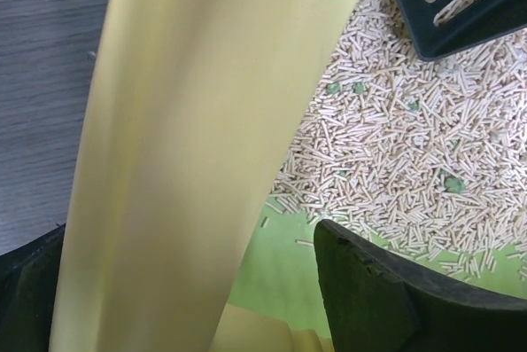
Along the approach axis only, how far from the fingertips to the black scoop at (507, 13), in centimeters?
Roughly 6.7 centimeters.

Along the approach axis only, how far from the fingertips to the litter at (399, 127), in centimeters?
Roughly 4.7 centimeters.

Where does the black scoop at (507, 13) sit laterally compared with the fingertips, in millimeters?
Right by 123 millimeters.

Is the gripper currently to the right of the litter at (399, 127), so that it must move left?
No.

